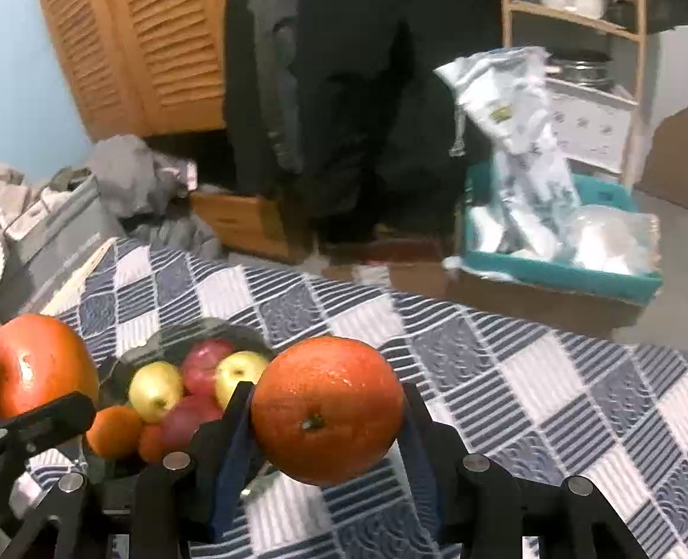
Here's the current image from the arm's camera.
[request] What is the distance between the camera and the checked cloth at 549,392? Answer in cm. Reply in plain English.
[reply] The distance between the lens and the checked cloth at 549,392 is 32.2 cm.
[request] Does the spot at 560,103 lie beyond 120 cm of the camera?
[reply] Nope
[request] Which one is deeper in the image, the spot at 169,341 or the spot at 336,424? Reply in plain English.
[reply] Measured from the camera, the farther of the spot at 336,424 and the spot at 169,341 is the spot at 169,341.
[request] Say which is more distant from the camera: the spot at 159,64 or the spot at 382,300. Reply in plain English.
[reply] Between the spot at 159,64 and the spot at 382,300, the more distant from the lens is the spot at 159,64.
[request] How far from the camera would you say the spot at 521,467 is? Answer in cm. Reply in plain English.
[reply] The spot at 521,467 sits 28.1 cm from the camera.
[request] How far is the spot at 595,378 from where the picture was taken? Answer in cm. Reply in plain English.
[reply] Measured from the camera, the spot at 595,378 is 31.4 cm away.
